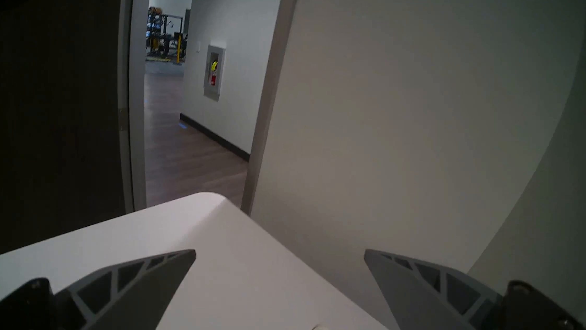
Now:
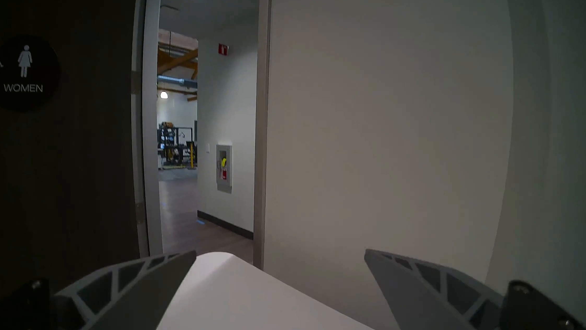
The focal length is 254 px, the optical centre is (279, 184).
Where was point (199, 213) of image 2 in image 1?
[181, 116]
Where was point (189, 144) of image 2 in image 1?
[177, 35]
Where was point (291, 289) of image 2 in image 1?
[280, 246]
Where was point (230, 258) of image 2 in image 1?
[222, 202]
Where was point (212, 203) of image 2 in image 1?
[197, 108]
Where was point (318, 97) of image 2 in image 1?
[351, 53]
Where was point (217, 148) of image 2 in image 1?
[209, 49]
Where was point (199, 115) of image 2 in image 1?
[193, 6]
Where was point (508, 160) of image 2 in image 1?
[523, 193]
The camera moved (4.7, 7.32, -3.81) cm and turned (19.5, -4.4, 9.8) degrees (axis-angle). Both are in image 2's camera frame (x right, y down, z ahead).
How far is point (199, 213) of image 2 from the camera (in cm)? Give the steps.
Match in image 1: (181, 116)
Lens distortion: small
Without the rotation = (181, 116) rotated by (-19.5, 4.4, -9.8) degrees = (202, 219)
Parallax in y = 219 − 213 = 6 px, too small to triangulate
Depth by eye ≈ 402.1 cm
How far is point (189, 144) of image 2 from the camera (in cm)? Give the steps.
Match in image 1: (177, 35)
Lens distortion: too large to triangulate
Depth by eye ≈ 501.7 cm
